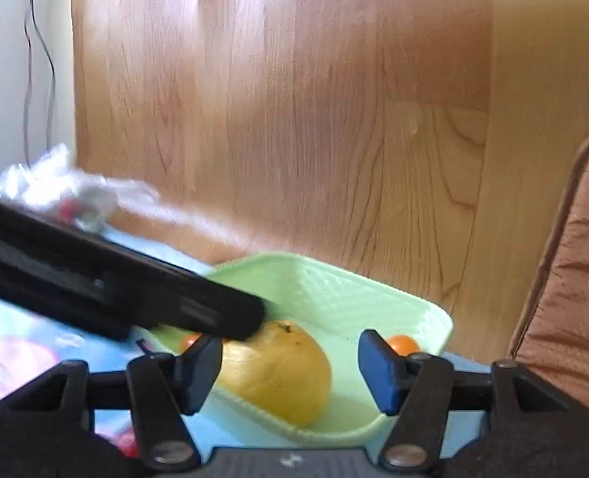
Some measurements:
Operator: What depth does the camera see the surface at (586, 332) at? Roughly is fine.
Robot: 25cm
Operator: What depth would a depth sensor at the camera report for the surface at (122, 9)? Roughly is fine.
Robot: 48cm
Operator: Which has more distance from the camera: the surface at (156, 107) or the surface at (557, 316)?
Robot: the surface at (156, 107)
